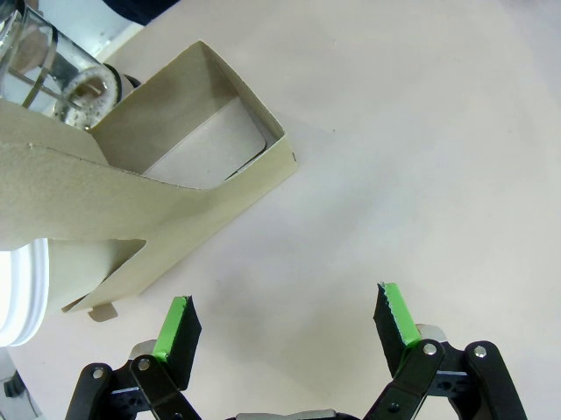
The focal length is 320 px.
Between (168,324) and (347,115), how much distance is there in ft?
0.669

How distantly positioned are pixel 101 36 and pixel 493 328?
1.813 meters

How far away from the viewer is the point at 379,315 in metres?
0.124

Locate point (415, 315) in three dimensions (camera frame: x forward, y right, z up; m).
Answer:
(0.222, 0.105, -0.078)

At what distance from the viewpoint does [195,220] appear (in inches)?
7.86

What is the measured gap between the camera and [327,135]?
9.60 inches

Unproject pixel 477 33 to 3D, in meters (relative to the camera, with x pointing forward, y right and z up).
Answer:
(0.232, 0.192, 0.177)

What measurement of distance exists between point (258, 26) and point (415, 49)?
145mm

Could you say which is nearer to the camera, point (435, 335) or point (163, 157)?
point (435, 335)

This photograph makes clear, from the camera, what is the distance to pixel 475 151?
22.5cm

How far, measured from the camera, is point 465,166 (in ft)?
0.741

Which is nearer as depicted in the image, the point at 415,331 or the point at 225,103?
the point at 415,331

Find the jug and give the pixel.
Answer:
(39, 61)

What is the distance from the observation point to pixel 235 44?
0.263m

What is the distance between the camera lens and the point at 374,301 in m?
0.228

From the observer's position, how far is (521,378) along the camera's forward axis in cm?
20.0

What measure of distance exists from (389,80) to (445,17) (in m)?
0.106
